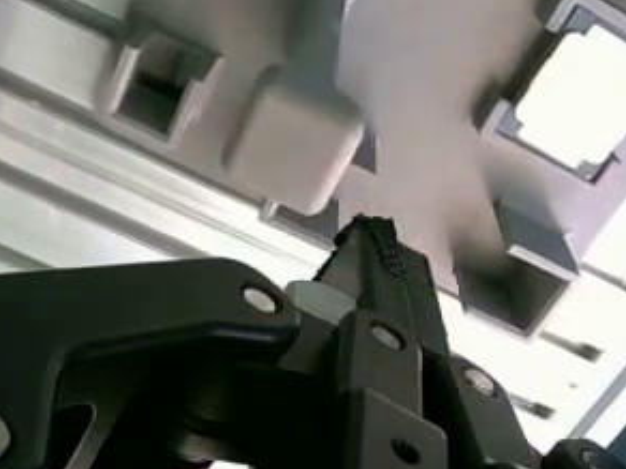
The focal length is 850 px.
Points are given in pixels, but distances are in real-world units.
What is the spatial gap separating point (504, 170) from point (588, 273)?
0.07 metres

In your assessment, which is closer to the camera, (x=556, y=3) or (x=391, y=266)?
(x=391, y=266)

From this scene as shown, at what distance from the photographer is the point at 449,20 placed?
338 millimetres

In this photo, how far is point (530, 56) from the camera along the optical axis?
34.1cm

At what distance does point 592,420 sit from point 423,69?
0.20 metres

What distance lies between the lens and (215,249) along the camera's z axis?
39.2 centimetres

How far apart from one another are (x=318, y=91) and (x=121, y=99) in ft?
0.42

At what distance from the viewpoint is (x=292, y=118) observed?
0.21 meters

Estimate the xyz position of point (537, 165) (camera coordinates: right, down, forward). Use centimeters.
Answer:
(9.4, -2.8, 36.0)

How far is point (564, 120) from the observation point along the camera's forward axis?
336 millimetres

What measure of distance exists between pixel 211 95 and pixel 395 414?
271 millimetres

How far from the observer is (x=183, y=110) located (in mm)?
318

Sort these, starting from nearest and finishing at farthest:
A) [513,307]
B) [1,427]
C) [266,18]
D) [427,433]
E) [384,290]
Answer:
[1,427], [427,433], [384,290], [266,18], [513,307]

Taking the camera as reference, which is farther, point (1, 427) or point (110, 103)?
point (110, 103)

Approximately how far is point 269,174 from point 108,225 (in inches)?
7.48

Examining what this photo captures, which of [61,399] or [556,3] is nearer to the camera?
[61,399]

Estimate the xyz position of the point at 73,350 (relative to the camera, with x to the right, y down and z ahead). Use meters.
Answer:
(-0.026, 0.012, 0.091)

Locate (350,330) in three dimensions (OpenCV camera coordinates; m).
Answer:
(0.005, 0.014, 0.121)

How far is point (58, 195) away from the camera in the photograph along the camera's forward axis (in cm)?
38.4

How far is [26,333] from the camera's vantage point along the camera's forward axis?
0.294 feet

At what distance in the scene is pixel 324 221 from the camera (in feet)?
1.15

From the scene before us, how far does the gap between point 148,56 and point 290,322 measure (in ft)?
0.77

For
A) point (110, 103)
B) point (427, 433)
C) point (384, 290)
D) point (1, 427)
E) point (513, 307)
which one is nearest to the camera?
point (1, 427)
